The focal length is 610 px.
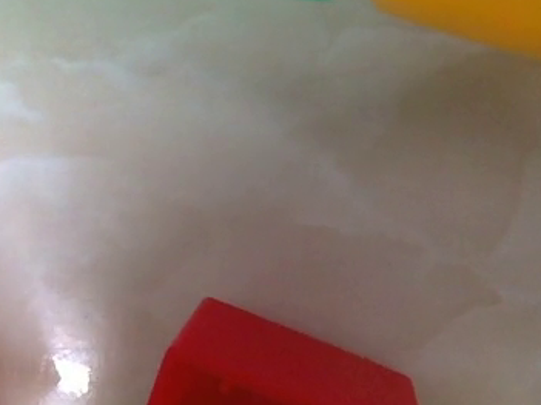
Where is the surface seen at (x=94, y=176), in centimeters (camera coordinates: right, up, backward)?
(-2.6, 0.4, -9.0)

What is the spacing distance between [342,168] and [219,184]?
0.018m

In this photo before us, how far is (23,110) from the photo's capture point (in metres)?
0.089

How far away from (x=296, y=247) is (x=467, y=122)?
0.029m

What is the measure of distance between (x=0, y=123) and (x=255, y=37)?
40 mm

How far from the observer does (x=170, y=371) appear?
71mm

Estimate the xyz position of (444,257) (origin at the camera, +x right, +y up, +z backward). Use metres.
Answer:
(0.025, -0.008, -0.086)

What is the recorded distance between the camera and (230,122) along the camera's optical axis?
3.39 inches

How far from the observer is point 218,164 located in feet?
0.287

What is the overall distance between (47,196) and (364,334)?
0.052m

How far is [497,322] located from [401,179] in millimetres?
25

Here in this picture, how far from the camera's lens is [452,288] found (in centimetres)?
8.7

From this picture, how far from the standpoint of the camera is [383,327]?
0.089 meters

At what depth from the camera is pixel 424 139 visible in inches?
3.30

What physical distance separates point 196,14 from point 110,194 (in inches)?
1.13

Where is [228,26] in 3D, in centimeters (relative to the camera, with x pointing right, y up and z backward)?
(-0.6, 2.4, -8.4)

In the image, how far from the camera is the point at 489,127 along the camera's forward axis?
0.271ft

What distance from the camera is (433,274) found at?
87 millimetres
